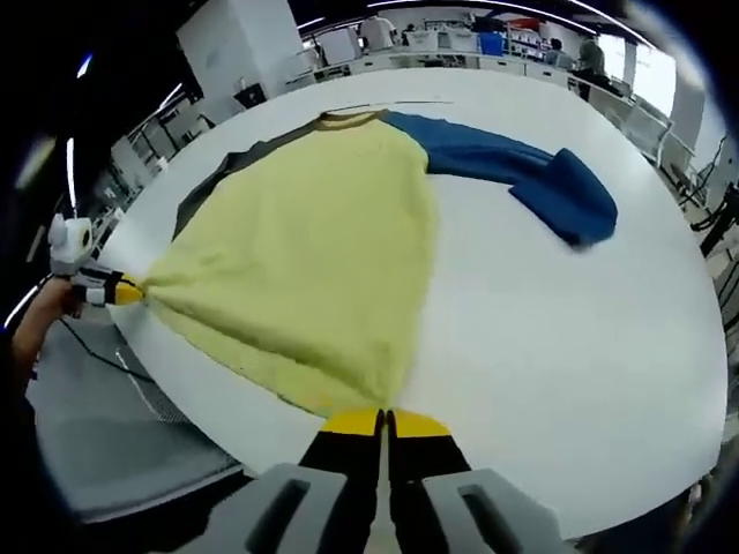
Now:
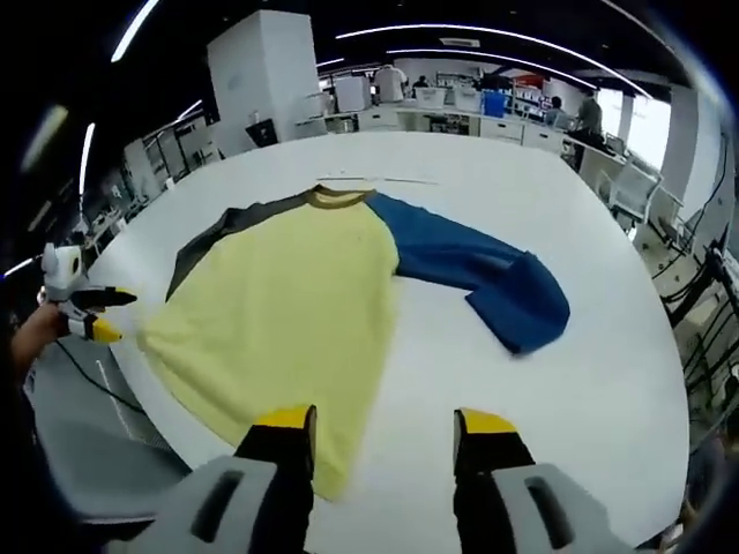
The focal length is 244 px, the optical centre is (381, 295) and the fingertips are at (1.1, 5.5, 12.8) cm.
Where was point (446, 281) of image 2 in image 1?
[483, 175]
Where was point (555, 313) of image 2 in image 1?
[604, 207]
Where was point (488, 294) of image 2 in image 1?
[531, 187]
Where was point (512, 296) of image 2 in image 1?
[556, 189]
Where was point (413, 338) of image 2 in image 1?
[461, 230]
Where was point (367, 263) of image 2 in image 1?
[394, 166]
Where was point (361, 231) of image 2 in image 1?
[381, 141]
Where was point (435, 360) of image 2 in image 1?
[490, 251]
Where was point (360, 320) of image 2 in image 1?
[395, 217]
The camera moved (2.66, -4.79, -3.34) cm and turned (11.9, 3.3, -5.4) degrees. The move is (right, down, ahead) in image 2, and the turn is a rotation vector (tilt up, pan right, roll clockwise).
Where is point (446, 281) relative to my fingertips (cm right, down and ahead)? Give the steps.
Match in image 1: (483, 175)
Lens distortion: too large to triangulate
Depth by eye: about 26.5 cm
Right of the camera: about 7.2 cm
Down from the camera: about -1.6 cm
Offset = (right, down, depth) - fingertips = (7.2, -1.6, 26.5) - (1.1, 5.5, 12.8) = (6.1, -7.1, 13.7) cm
Would the fingertips close on that exact spot? no
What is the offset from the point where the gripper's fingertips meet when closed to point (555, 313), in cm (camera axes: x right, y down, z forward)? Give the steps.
Match in image 1: (604, 207)
Lens distortion: too large to triangulate
Depth by eye: about 20.4 cm
Right of the camera: about 18.0 cm
Down from the camera: about 1.8 cm
Offset = (right, down, depth) - fingertips = (18.0, 1.8, 20.4) - (1.1, 5.5, 12.8) = (16.9, -3.7, 7.6) cm
Would the fingertips close on that exact spot? no
